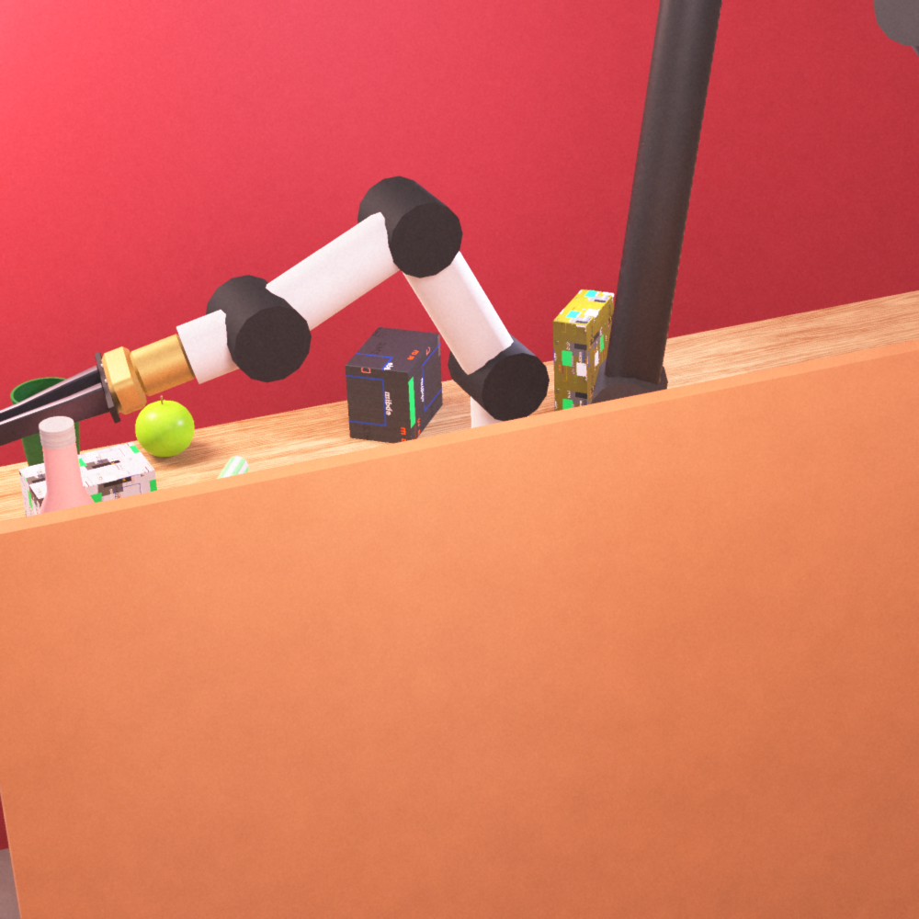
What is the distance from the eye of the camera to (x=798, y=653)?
84.41 inches

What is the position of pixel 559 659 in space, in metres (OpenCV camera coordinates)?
(0.090, 0.180, 2.048)

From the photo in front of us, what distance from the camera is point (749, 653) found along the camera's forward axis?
2123 millimetres

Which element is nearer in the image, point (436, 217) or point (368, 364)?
point (436, 217)

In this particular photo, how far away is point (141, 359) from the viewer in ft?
6.884

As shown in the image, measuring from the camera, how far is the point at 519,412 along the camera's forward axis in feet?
7.541

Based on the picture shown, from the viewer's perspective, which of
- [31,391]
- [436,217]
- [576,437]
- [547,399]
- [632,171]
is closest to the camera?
[576,437]

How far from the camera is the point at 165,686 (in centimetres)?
191.6

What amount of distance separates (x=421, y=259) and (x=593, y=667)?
16.81 inches

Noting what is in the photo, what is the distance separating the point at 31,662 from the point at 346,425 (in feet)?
2.640

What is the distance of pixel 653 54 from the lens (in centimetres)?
205.9

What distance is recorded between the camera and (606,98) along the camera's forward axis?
9.916ft

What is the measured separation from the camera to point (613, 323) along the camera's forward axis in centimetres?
219.1

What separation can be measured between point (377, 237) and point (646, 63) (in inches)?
38.42

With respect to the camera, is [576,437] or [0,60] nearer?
[576,437]

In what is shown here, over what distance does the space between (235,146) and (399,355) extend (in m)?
0.473

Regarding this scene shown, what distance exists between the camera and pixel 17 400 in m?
2.462

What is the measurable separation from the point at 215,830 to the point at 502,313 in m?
1.260

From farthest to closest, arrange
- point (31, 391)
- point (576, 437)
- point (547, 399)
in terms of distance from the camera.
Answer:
point (547, 399)
point (31, 391)
point (576, 437)

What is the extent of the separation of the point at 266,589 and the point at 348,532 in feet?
0.277

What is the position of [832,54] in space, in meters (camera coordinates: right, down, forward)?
(0.511, -0.555, 3.113)

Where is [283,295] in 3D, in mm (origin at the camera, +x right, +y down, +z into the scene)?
(-164, -153, 2113)
